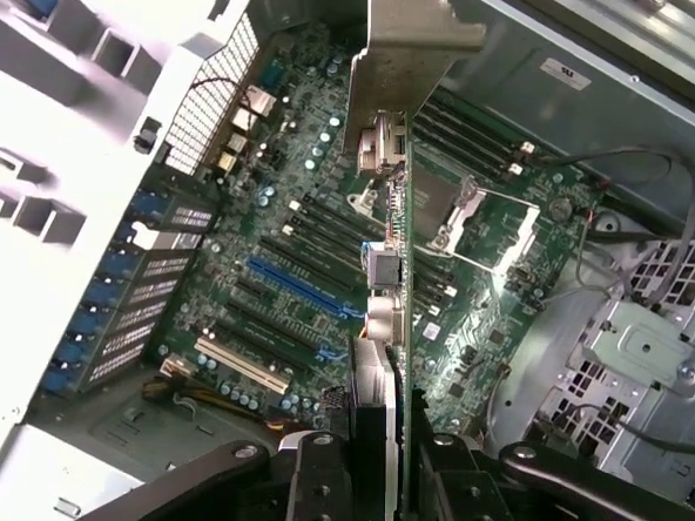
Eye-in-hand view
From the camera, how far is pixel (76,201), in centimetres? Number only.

40.8

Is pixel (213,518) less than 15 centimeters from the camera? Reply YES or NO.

YES

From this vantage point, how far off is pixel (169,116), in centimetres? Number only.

24.5

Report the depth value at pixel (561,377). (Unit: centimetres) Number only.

42.0

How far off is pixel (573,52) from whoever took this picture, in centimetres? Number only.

25.0

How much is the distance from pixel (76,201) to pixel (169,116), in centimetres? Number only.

22.0

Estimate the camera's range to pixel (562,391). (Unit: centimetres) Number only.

41.6

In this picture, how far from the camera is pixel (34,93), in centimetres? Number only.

40.4

